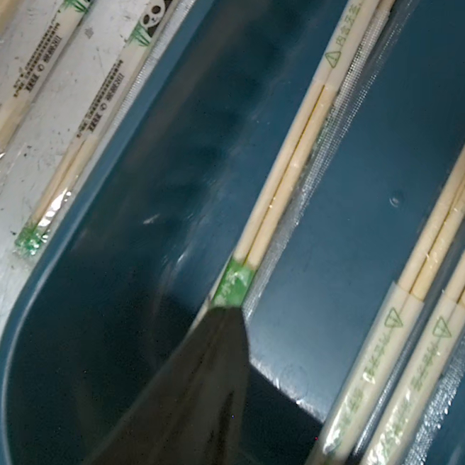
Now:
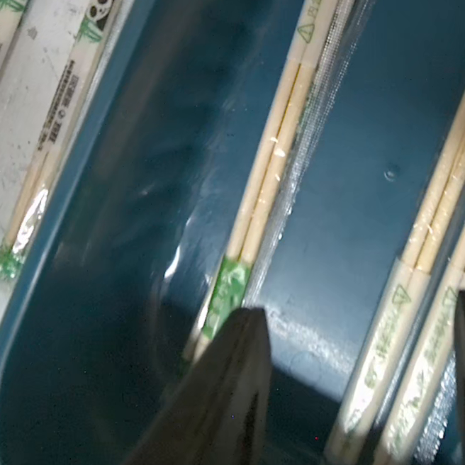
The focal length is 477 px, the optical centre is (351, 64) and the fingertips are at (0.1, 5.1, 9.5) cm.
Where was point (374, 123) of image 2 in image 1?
[385, 150]
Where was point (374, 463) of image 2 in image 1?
out of view
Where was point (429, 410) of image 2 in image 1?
[410, 441]
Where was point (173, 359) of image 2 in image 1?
[167, 355]
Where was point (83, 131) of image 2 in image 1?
[124, 123]
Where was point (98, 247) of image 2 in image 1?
[120, 227]
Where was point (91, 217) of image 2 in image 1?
[116, 203]
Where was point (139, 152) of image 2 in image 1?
[168, 148]
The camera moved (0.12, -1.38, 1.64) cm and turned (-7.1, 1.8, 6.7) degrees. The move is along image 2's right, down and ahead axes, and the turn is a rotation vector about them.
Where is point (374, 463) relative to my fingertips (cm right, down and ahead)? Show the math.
In image 1: out of view, so can't triangulate
Depth by eye ≈ 17.2 cm
Right of the camera ≈ 0.8 cm
Down from the camera ≈ 13.4 cm
Offset = (right, down, depth) − fingertips = (0.8, 13.4, 17.2) − (0.1, 5.1, 9.5) = (0.7, 8.3, 7.7) cm
Would the fingertips close on that exact spot? no
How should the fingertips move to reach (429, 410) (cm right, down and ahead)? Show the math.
In image 1: (410, 441)
Lens distortion: small
Corrected for the turn = (410, 441) rotated by (7.1, -1.8, -6.7) degrees = (427, 344)
Disparity in y = 344 − 410 = -66 px
Pixels from centre = 344 − 64 = 280 px
Depth = (focal length × move down − pixels from centre × move ahead) ÷ disparity = (477 × (-1.38) − 280 × 1.64) ÷ (-66) = (-658.26 − 459.2) ÷ (-66) = -1117.46 ÷ (-66) = 16.9 cm
Right of the camera ≈ 2.8 cm
Down from the camera ≈ 11.4 cm
Offset = (right, down, depth) − fingertips = (2.8, 11.4, 16.9) − (0.1, 5.1, 9.5) = (2.7, 6.3, 7.4) cm
Would the fingertips close on that exact spot? no
